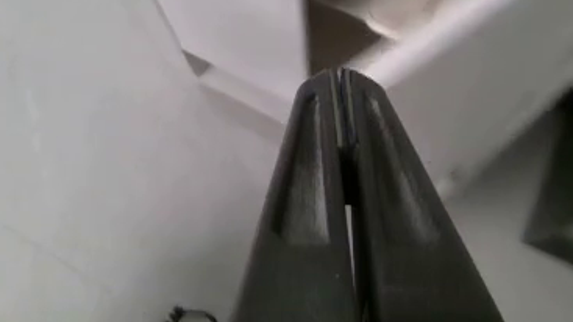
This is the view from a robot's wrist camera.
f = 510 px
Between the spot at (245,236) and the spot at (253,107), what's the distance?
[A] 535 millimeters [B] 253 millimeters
B
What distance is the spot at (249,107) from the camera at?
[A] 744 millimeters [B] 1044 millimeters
B
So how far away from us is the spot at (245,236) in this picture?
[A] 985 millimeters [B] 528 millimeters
A
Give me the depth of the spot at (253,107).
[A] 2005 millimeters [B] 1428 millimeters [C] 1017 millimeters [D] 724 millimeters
C
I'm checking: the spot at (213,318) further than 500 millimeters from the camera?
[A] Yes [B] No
A
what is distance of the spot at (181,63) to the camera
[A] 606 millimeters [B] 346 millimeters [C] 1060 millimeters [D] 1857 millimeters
C
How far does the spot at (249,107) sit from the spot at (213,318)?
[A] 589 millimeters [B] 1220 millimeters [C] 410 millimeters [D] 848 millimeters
C
